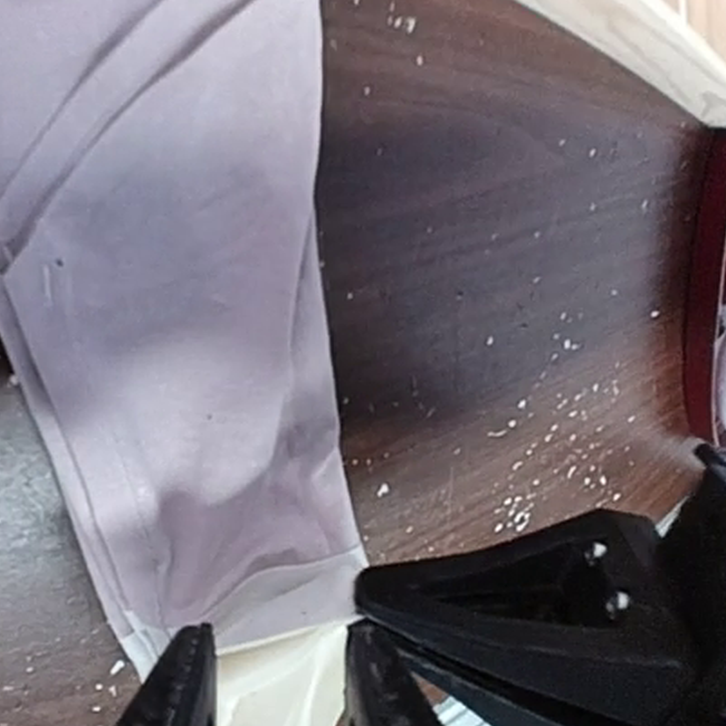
Along the tool axis, the pink fabric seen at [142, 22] sits beyond the tool tip by eight centimetres.
The arm's lateral step to align the jaws with the pink fabric is three centimetres to the left.
In the gripper's frame, the pink fabric sits relative to its pointing line, up or down, at ten centimetres up.
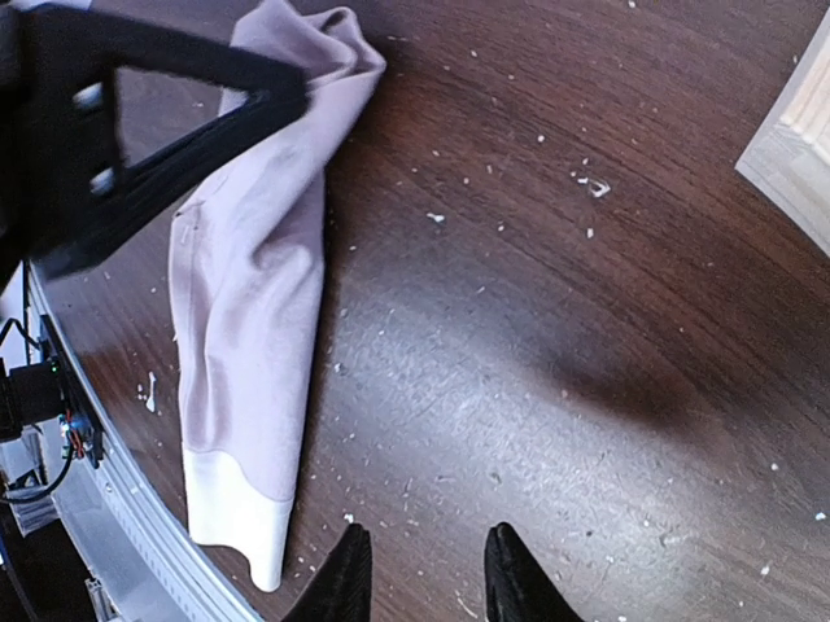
Along the tool axis, the pink cloth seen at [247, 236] sits beyond the tool tip by eight centimetres.
The arm's lateral step to align the jaws with the pink cloth is six centimetres to the left.
In the gripper's frame, the pink cloth sits relative to its pointing line, up or down, at five centimetres up.
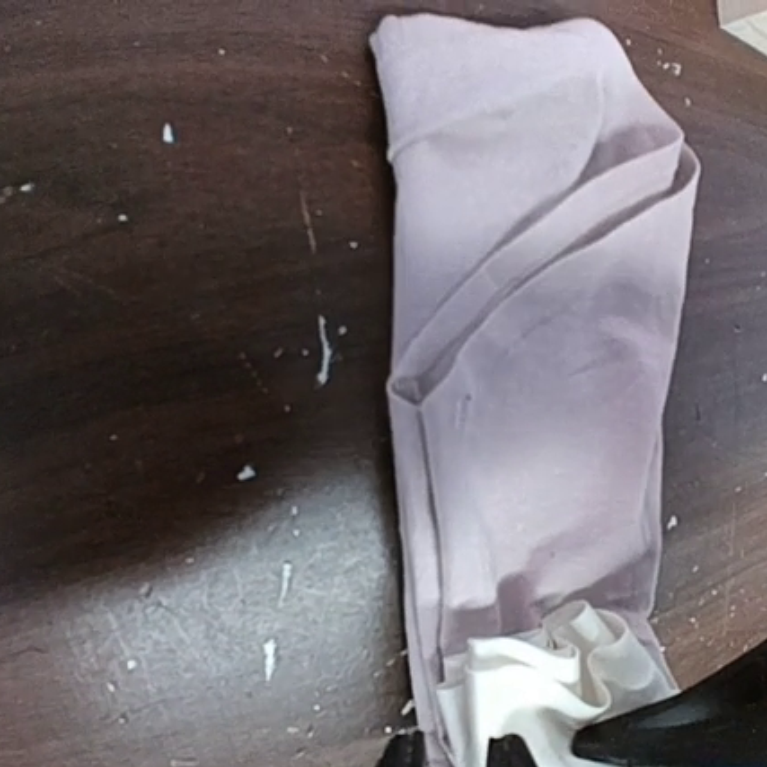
Along the tool axis, the pink cloth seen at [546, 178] sits beyond the tool tip by eleven centimetres.
The arm's lateral step to align the jaws with the pink cloth is two centimetres to the right.
In the gripper's frame, the pink cloth sits relative to its pointing line, up or down, at nine centimetres up.
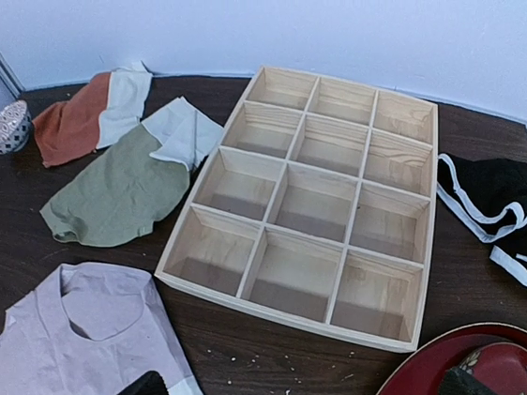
Along the tool axis, the green cloth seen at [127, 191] sits beyond the tool tip by thirty-one centimetres.
The arm's lateral step to align the jaws with the green cloth is twenty-four centimetres to the left.
